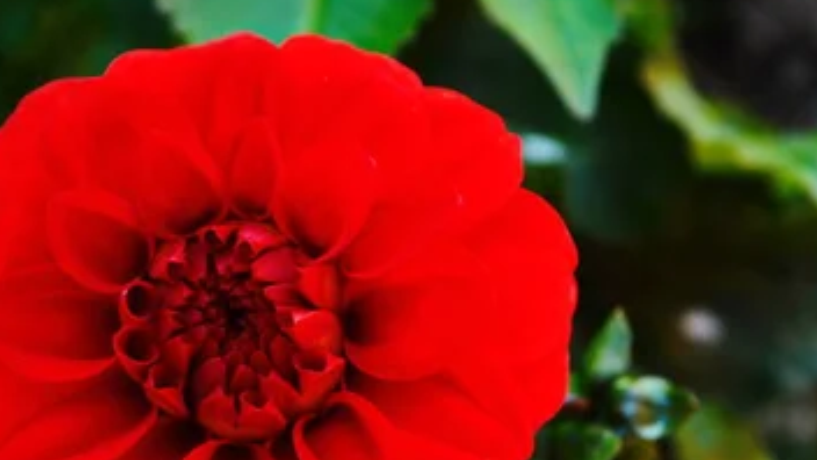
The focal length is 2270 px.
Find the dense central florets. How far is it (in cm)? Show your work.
Location: (233, 331)
Endpoints: (121, 305), (342, 356)
Apparent size = √((342 - 121)² + (356 - 305)²) = 227 px
Physical size ≈ 3.2 cm
Depth = focal length · physical size / apparent size = 2270 · 3.2 / 227 = 32.0 cm
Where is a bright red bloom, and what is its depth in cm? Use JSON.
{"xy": [249, 347], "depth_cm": 31.9}
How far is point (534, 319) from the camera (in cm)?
30.5
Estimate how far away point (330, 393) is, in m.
0.320
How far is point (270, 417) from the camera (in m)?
0.316
